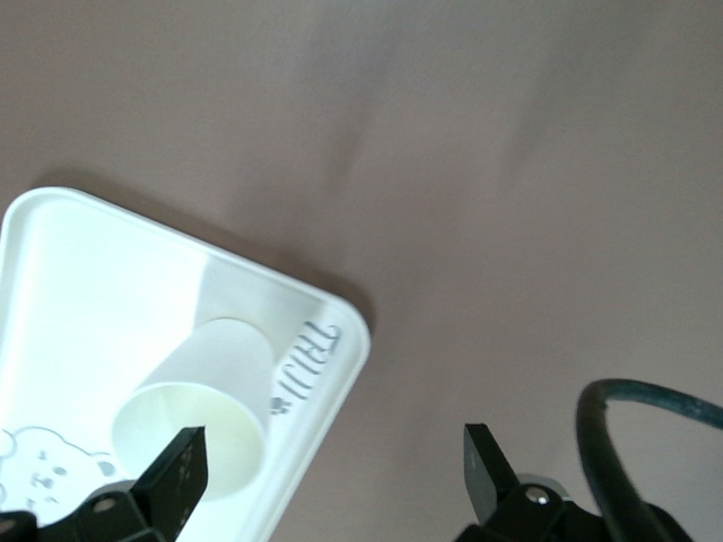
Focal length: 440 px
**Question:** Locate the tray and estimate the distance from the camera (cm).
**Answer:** x=68, y=283, 26.7 cm

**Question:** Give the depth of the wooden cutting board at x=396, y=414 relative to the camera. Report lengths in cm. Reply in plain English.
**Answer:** I can't tell, because I don't see any wooden cutting board.

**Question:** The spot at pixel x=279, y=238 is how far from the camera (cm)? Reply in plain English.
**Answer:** The spot at pixel x=279, y=238 lies at roughly 25.9 cm from the camera.

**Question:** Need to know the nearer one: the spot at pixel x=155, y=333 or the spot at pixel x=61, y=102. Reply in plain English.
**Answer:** Of the spot at pixel x=155, y=333 and the spot at pixel x=61, y=102, nearest the camera position is the spot at pixel x=61, y=102.

